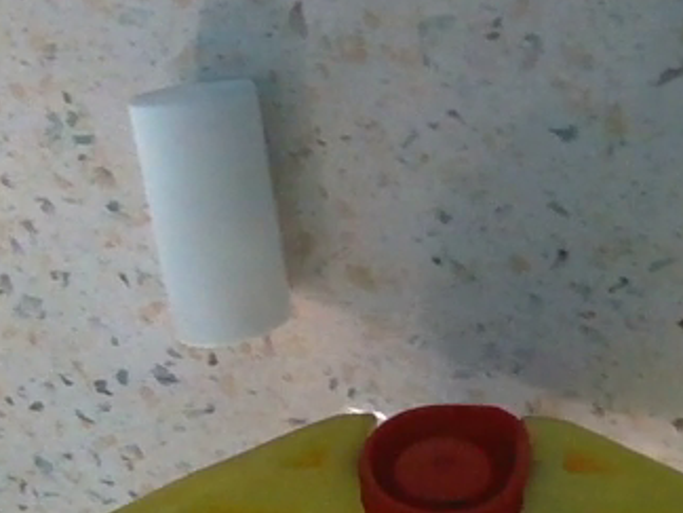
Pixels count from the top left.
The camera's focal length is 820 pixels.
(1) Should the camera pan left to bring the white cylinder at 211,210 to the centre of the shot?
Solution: yes
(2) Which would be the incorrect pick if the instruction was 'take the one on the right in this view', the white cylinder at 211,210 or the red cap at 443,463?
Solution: the white cylinder
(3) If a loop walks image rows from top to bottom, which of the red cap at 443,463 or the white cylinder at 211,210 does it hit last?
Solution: the red cap
